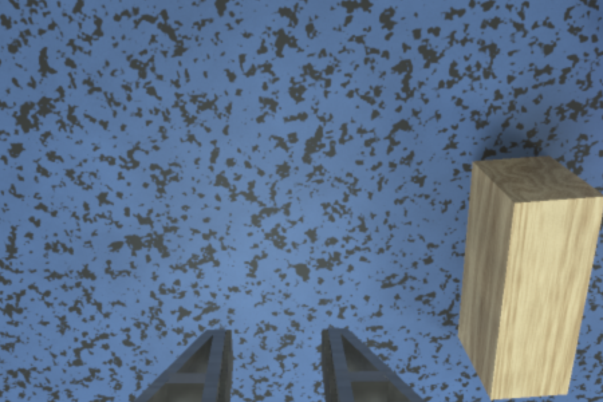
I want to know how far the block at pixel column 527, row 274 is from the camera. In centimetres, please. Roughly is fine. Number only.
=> 24
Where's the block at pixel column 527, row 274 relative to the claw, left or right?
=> right
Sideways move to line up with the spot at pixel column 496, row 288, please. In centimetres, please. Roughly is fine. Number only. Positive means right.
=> 10
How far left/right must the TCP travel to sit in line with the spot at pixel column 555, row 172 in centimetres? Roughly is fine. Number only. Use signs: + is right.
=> 13
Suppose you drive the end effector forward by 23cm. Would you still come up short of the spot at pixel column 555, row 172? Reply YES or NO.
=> NO
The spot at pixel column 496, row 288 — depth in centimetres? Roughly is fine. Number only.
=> 25
